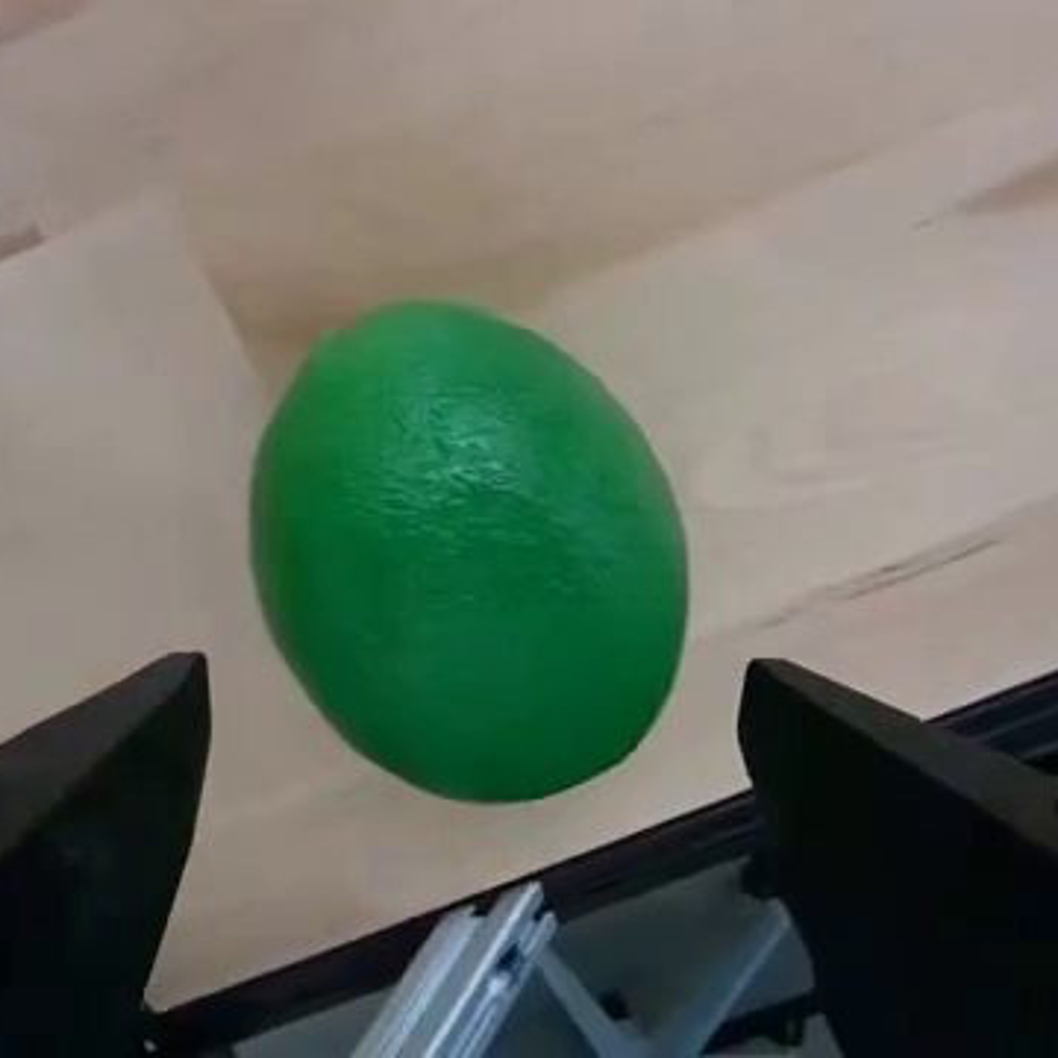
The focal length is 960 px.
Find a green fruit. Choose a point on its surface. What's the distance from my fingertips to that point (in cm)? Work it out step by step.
Where the fingertips would meet: pixel (497, 703), depth ≈ 11.0 cm
Green fruit: pixel (468, 548), depth ≈ 13.0 cm
Forward = object depth - fingertip depth = 13.0 - 11.0 = 2.0 cm
Right of the fingertips ≈ -0.2 cm
Down from the fingertips ≈ -1.8 cm
Total distance = √(forward² + right² + down²) = √(2.0² + (-0.2)² + (-1.8)²) = 2.7 cm
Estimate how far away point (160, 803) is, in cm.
8.9
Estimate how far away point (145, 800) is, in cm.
8.5
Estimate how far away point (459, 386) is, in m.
0.13
